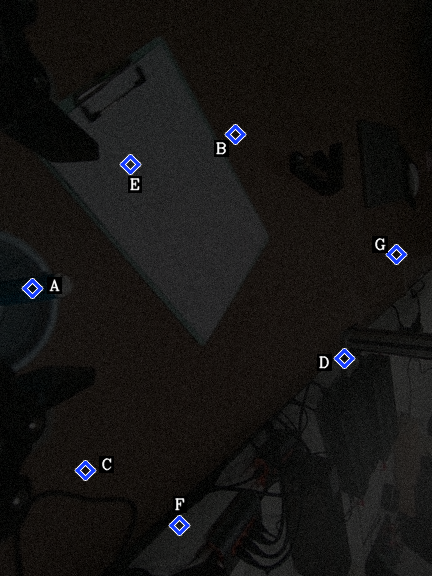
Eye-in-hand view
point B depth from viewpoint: 50.5 cm.
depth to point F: 44.7 cm.
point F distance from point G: 97.6 cm.
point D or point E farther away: Point D.
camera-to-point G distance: 108.1 cm.
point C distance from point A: 22.6 cm.
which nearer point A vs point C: Point A.
